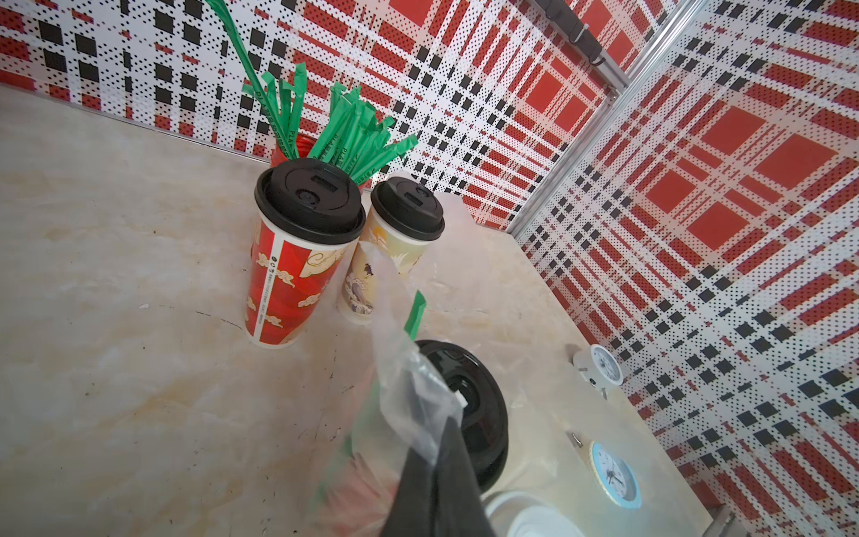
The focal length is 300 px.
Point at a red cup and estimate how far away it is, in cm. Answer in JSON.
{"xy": [308, 196], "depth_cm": 23.6}
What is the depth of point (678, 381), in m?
0.626
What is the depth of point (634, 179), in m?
0.738
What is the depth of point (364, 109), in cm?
37.0
